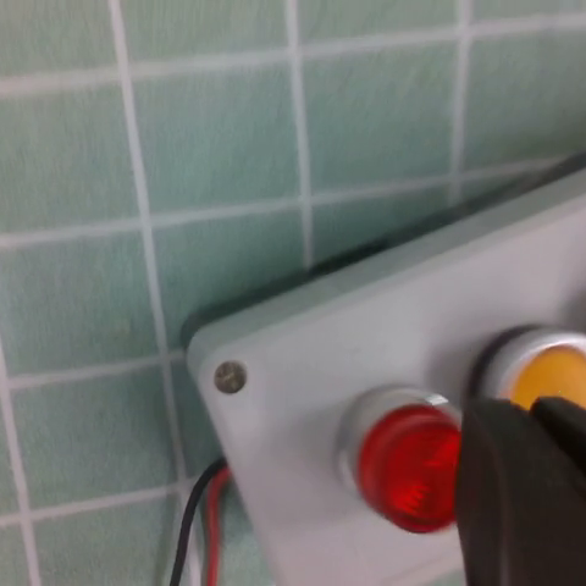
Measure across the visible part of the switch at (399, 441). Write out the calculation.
Actual size ≈ 2.8 cm
Edges: (393, 524), (403, 387)
Size in the image = √((403 - 393)² + (524 - 387)²) = 137 px
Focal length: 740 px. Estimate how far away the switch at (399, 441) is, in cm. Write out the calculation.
Depth = focal length · actual size / size in the image = 740 · 2.8 / 137 = 15.1 cm
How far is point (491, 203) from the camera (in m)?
0.226
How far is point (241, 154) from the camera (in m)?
0.213
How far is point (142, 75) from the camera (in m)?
0.205
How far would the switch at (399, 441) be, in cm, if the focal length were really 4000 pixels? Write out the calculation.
Depth = focal length · actual size / size in the image = 4000 · 2.8 / 137 = 81.8 cm
